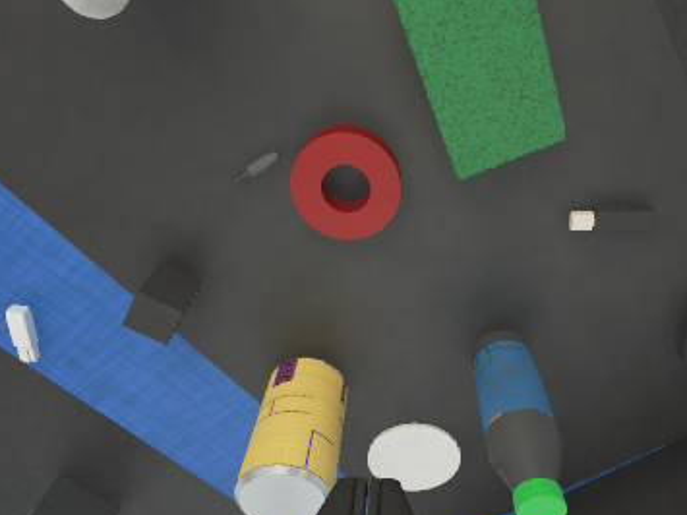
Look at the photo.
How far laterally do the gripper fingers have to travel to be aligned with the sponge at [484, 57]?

Best guess: 4.6 cm to the right.

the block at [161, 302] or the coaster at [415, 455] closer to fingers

My pick is the block.

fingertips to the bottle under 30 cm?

Yep

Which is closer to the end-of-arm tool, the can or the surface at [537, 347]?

The can, it's closer.

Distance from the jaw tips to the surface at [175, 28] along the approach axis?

26.5 cm ahead.

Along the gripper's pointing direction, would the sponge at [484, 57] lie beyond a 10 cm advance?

Yep

